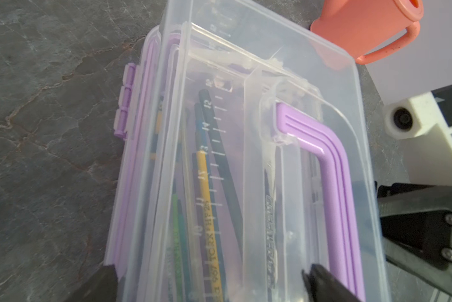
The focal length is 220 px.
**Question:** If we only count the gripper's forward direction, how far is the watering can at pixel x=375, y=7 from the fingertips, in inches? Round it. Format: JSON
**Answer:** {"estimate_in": 11}

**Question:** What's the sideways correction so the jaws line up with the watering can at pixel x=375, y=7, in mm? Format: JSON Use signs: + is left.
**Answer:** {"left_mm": -233}

